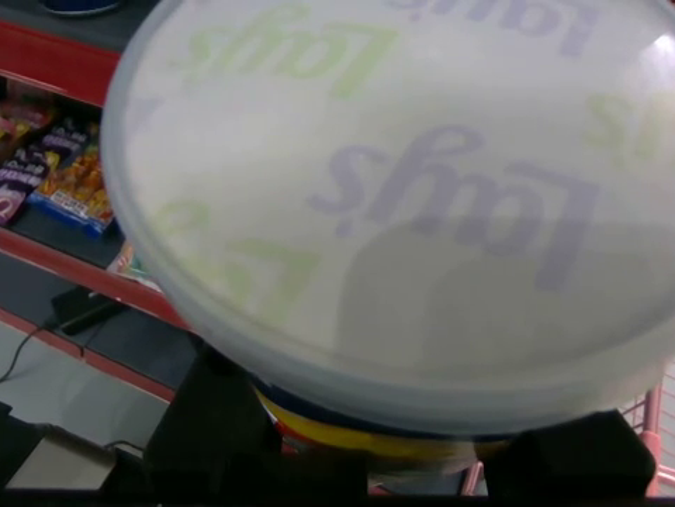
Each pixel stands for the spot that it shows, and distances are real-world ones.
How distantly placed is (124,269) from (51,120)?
397 millimetres

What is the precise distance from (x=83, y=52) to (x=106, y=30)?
23 millimetres

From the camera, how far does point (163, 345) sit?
1060mm

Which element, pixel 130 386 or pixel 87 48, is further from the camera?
pixel 130 386

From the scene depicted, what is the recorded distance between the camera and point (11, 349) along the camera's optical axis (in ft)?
3.721

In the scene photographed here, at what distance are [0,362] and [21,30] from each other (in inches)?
42.55

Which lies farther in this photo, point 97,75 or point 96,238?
point 96,238

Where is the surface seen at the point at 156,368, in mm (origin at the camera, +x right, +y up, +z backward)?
(-411, -260, -1037)

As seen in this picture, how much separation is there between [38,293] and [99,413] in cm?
32.9

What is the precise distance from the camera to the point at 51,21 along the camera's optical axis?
33.2 centimetres

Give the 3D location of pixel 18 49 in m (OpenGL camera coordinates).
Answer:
(-0.238, 0.152, -0.339)

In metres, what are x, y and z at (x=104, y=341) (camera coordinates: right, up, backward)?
(-0.546, -0.206, -1.068)

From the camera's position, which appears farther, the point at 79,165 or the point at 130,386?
the point at 130,386

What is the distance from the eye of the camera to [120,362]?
104.5cm

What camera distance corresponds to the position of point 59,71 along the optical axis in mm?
334

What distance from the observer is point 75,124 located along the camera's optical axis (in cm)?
86.3

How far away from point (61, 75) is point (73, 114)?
2.079 ft

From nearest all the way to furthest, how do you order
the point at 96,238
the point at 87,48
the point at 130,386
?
the point at 87,48 → the point at 96,238 → the point at 130,386

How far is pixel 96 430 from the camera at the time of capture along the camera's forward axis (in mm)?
1049

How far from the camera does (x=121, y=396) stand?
3.546 ft

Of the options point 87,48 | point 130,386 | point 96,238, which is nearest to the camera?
point 87,48

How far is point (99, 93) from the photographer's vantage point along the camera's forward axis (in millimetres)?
330

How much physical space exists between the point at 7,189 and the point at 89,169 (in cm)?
14.0
